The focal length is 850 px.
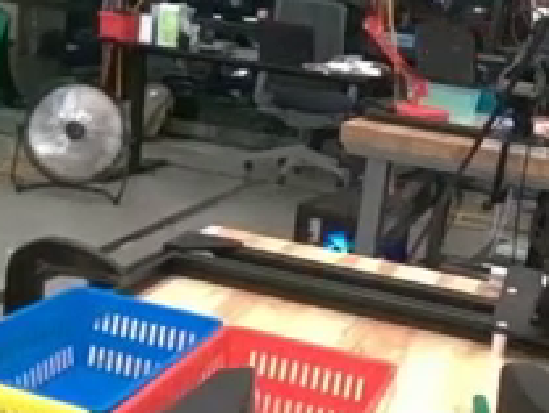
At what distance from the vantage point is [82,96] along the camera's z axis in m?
4.156

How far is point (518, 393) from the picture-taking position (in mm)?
97

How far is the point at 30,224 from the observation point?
384.0 cm

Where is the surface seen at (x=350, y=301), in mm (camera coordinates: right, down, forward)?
(69, 86, 765)

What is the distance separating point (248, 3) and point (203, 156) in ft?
3.618

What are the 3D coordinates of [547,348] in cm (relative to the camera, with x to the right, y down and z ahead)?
(22.8, 11.8, 69.5)

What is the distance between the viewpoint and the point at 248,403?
93 mm

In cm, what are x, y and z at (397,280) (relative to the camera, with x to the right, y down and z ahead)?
(11.9, 7.1, 81.3)

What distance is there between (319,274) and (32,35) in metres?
4.455

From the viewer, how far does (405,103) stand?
237.4 centimetres

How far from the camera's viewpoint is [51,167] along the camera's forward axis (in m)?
4.229

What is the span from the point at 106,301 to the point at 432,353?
0.886 ft

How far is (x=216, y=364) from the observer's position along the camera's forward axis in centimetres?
52.1

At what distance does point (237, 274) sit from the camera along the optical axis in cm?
79.6

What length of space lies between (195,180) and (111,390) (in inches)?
174.18

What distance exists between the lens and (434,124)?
2.162m
